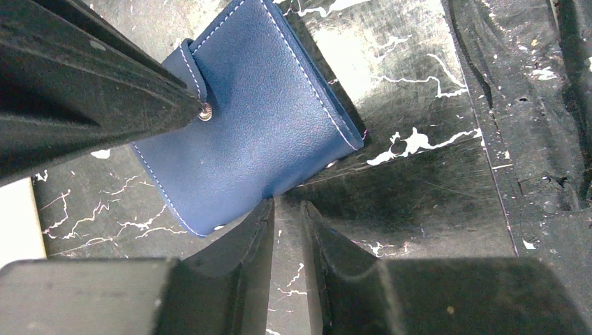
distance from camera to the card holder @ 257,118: 13 cm
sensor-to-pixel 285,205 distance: 16 cm
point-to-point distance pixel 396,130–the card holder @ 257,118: 6 cm
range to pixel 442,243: 13 cm
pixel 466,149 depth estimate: 12 cm
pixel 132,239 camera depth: 21 cm
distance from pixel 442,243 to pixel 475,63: 8 cm
